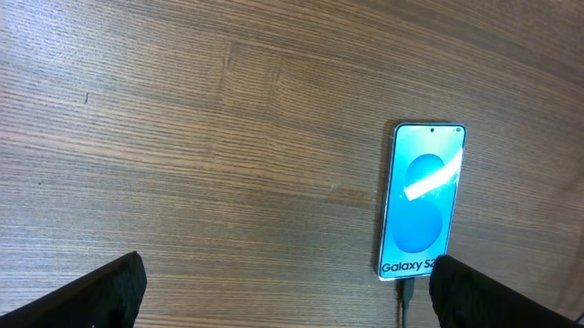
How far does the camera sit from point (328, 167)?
About 244 millimetres.
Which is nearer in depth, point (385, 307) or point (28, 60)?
Should be point (28, 60).
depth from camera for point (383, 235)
Roughly 265 millimetres from the viewpoint.
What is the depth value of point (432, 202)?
I'd estimate 266 millimetres.
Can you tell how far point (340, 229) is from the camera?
Around 260 millimetres.
